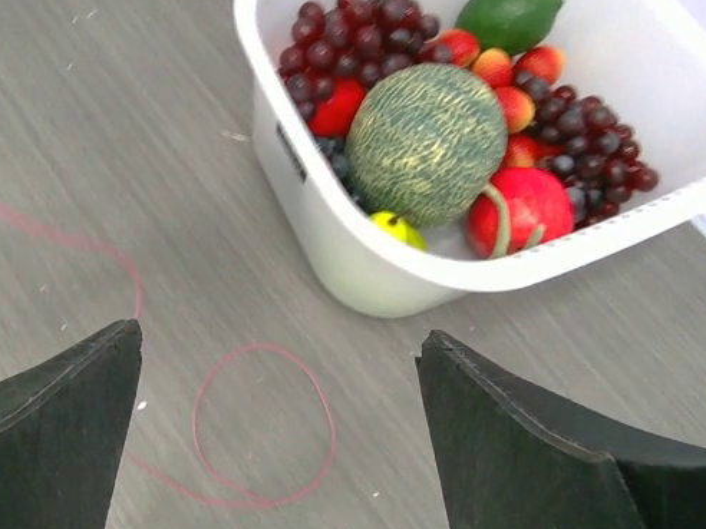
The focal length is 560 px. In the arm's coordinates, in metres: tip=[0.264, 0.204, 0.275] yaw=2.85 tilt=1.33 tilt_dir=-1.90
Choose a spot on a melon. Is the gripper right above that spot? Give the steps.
Melon: at (426, 138)
Spot straight below the gripper: (220, 462)
Offset right in the picture ≈ 0.117 m
Offset up in the picture ≈ 0.193 m
Picture right, in the arm's axes = (cos(yaw), sin(yaw)) = (cos(2.85), sin(2.85)) = (-0.958, 0.287)
Picture up, in the arm's axes = (-sin(yaw), cos(yaw)) = (-0.287, -0.958)
Move = offset right × picture right + offset up × picture up = 0.117 × (-0.958, 0.287) + 0.193 × (-0.287, -0.958) = (-0.167, -0.151) m
New position = tip + move = (0.264, 0.204) + (-0.167, -0.151) = (0.097, 0.053) m
Length of the move = √((-0.167)² + (-0.151)²) = 0.225 m
Lined up (within 0.02 m)? 0.225 ≥ 0.02, so no
